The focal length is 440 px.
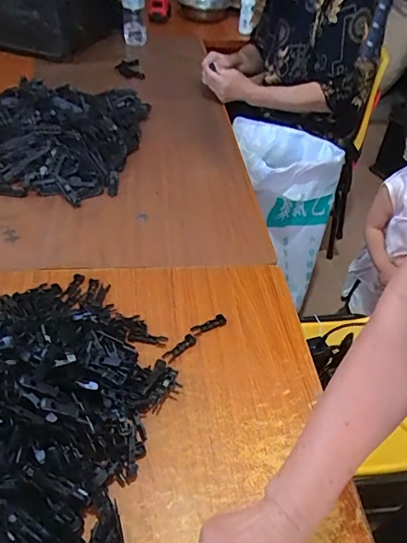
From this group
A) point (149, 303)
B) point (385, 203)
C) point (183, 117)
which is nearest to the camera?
point (149, 303)

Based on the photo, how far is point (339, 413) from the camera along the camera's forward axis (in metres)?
0.368

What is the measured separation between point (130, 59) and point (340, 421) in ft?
4.595

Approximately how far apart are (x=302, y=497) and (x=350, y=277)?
893mm

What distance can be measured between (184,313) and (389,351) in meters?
0.342

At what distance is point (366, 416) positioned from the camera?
36.3 centimetres

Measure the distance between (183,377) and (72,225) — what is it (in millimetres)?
384

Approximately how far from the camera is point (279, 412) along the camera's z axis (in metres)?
0.540

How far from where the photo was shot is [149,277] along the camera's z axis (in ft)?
2.293

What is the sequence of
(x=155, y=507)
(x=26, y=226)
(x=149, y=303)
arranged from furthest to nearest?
(x=26, y=226) → (x=149, y=303) → (x=155, y=507)

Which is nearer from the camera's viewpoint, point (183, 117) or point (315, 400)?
point (315, 400)

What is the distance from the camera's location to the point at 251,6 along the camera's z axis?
1780mm

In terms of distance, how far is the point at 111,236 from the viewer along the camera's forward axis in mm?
798

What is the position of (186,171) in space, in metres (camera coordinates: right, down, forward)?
(-0.037, -0.211, 0.992)

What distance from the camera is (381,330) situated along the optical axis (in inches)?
14.56

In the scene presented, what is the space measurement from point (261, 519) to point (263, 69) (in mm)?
1372

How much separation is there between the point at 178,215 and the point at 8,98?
422 millimetres

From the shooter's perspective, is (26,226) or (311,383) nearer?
(311,383)

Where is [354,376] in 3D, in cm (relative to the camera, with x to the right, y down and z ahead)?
(12.9, 9.0, 37.0)

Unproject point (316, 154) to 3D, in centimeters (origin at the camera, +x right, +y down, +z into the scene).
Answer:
(32.1, -32.6, 130.5)

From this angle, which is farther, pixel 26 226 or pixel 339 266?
pixel 339 266

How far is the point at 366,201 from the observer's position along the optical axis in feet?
7.367

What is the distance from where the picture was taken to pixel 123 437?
0.485 meters
